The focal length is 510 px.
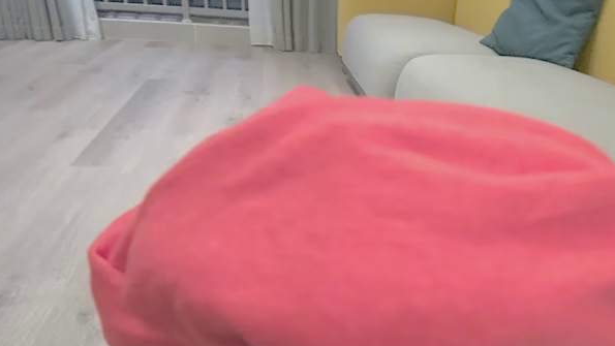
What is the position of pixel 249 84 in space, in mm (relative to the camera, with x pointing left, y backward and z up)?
(281, -2782, 445)

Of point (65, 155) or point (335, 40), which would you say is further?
point (335, 40)

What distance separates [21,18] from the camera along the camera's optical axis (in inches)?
143.56

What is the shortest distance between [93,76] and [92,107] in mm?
606

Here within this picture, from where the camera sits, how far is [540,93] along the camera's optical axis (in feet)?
3.71

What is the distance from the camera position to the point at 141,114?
219.5 cm

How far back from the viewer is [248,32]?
156.48 inches

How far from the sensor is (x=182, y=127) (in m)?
2.06

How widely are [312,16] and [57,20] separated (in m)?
1.63

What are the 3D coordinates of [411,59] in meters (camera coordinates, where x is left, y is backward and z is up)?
(-0.362, -1.782, 0.390)

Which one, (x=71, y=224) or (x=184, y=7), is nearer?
(x=71, y=224)

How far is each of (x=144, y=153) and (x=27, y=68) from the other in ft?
4.78

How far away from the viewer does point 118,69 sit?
2.95m

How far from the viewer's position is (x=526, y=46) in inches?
65.40

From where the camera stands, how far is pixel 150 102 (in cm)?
235.1

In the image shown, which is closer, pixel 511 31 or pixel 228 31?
pixel 511 31

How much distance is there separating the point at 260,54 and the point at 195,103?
53.53 inches

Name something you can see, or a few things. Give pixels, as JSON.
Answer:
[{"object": "clothing", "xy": [470, 286]}]
